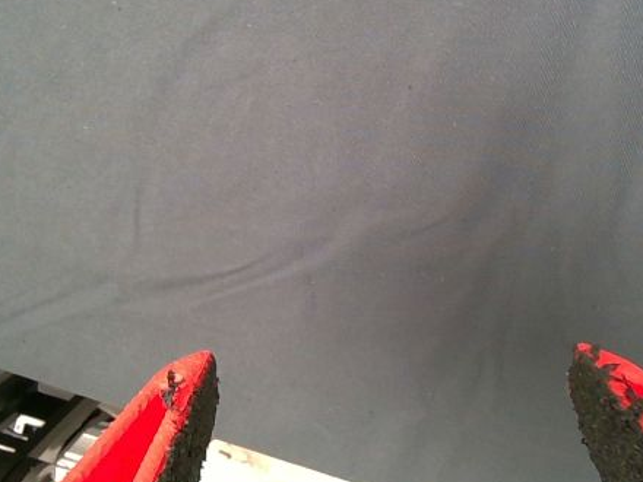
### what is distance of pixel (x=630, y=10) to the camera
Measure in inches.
Maybe 7.8 inches.

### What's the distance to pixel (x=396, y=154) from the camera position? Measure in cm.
Around 22.5 centimeters.

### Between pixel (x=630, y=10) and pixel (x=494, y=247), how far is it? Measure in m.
Roughly 0.105 meters in a straight line.

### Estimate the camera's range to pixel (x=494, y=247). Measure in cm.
That's 23.7 centimeters.

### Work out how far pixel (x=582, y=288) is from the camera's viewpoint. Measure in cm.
Its depth is about 24.1 centimeters.

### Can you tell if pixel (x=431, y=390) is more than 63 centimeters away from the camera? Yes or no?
no

